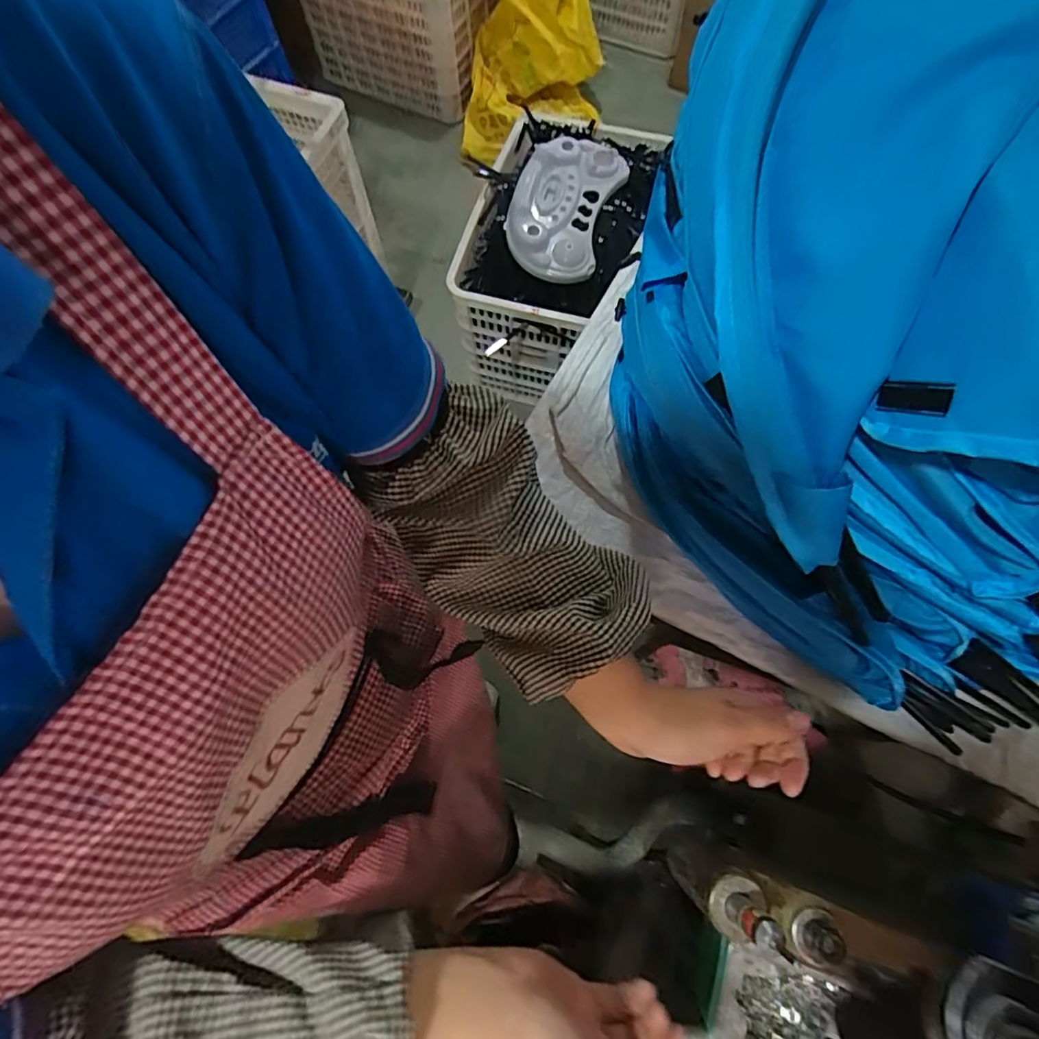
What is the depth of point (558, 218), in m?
1.177
